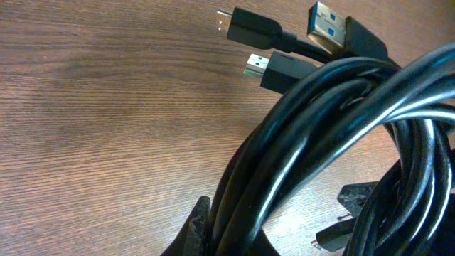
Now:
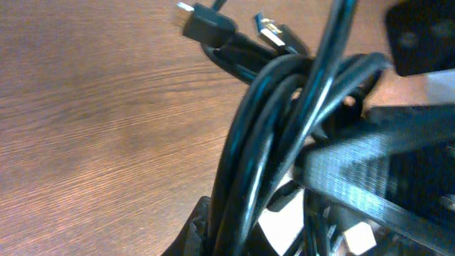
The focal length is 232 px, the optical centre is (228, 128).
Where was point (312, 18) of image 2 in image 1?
[379, 29]
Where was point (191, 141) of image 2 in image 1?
[219, 141]
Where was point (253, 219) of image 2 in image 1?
on the gripper
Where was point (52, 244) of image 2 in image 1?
[12, 242]
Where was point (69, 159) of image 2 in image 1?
[61, 129]
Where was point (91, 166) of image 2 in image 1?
[89, 146]
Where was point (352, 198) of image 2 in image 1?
moved
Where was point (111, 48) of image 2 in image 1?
out of view
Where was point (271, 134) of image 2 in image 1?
moved
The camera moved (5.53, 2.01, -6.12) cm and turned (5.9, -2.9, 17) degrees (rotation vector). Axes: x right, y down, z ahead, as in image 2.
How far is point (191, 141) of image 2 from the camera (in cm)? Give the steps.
Same point in image 1: (219, 141)
Lens distortion: small
Without the rotation = (219, 141) rotated by (-5.9, 2.9, -17) degrees = (238, 165)
Shift in x = 238 - 191 = 47 px
Pixels from centre = 238 - 228 = 10 px
Depth = (focal length * move right - pixels from centre * move ahead) / shift = (232 * 5.53 - 10 * (-6.12)) / 47 = (1282.96 - (-61.2)) / 47 = 1344.16 / 47 = 28.6 cm
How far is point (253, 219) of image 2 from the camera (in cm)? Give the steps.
Same point in image 1: it moves with the camera, so can't triangulate
Depth ≈ 6.6 cm
